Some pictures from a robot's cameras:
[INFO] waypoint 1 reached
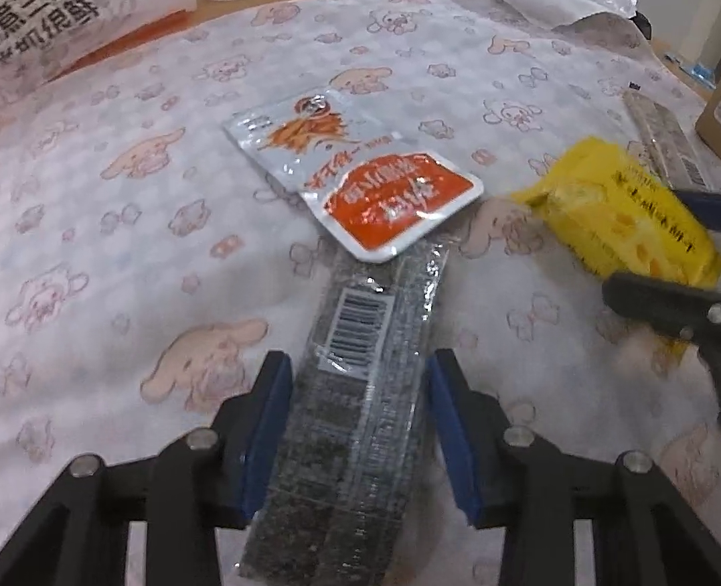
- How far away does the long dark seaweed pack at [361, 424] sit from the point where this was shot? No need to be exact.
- around 5 inches
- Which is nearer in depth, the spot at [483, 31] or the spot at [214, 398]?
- the spot at [214, 398]
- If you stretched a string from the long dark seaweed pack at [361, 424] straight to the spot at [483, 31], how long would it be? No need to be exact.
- around 12 inches
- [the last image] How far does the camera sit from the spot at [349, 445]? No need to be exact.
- around 5 inches
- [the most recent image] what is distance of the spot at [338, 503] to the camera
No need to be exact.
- around 4 inches
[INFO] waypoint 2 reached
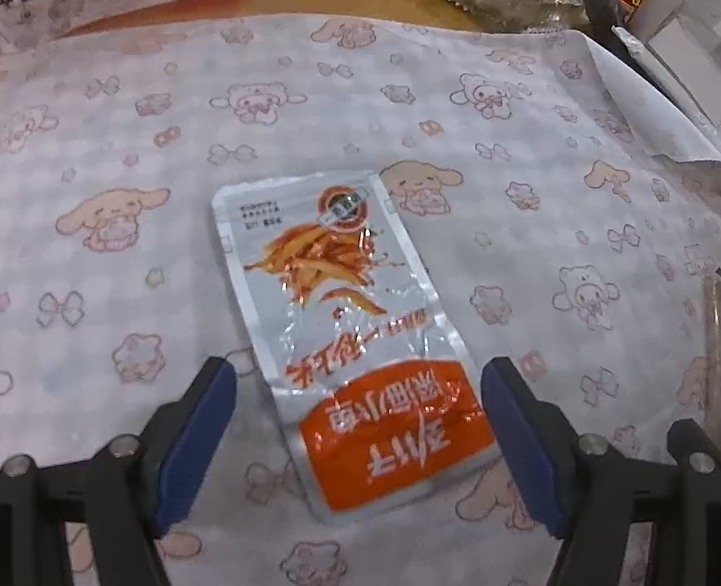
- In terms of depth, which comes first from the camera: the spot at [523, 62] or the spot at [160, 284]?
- the spot at [160, 284]
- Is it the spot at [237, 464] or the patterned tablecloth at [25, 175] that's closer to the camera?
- the spot at [237, 464]
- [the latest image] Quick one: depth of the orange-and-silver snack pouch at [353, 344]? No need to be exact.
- around 5 inches
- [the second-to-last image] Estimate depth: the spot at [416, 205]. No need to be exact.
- around 6 inches
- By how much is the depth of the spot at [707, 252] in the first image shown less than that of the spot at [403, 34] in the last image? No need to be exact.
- 4 inches
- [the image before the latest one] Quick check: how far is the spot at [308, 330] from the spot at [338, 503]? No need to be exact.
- around 2 inches
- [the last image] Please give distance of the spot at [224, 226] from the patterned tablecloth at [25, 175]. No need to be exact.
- around 4 inches
